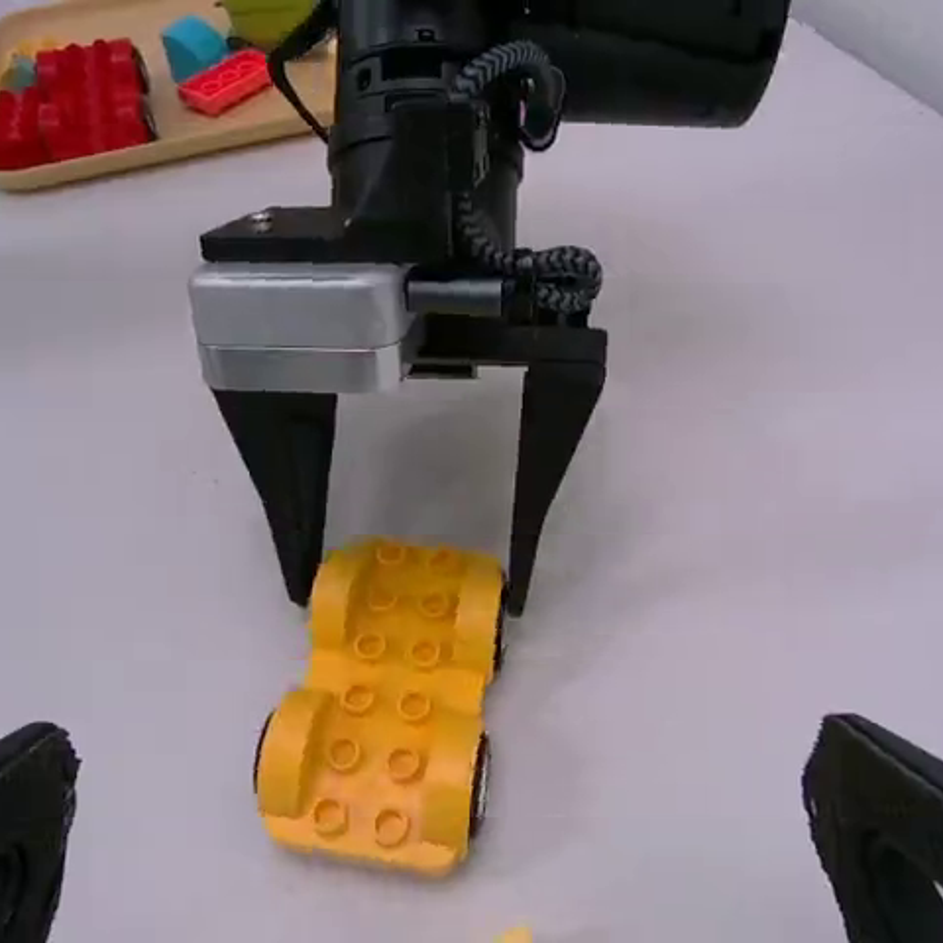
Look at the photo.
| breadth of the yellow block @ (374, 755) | 4.9 cm |
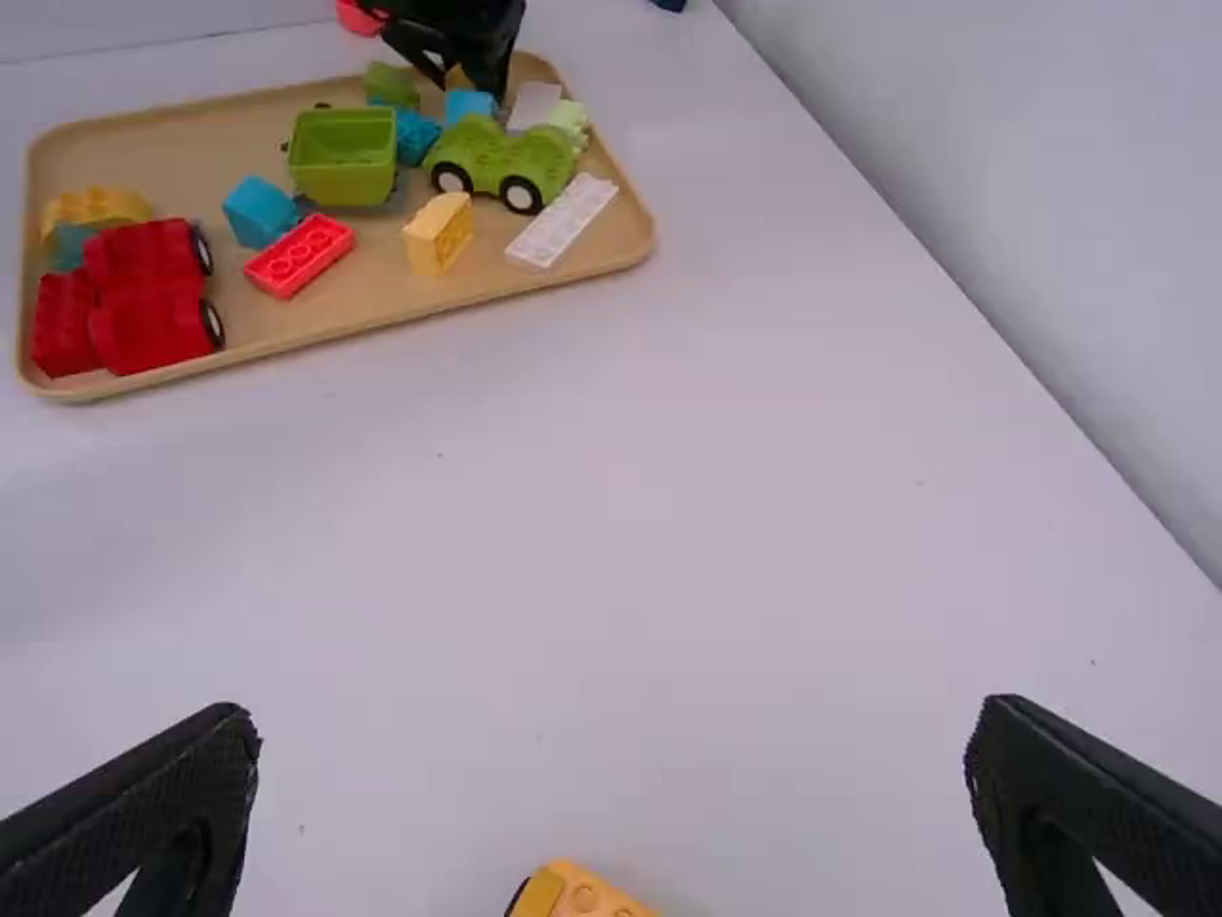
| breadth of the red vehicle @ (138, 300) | 9.1 cm |
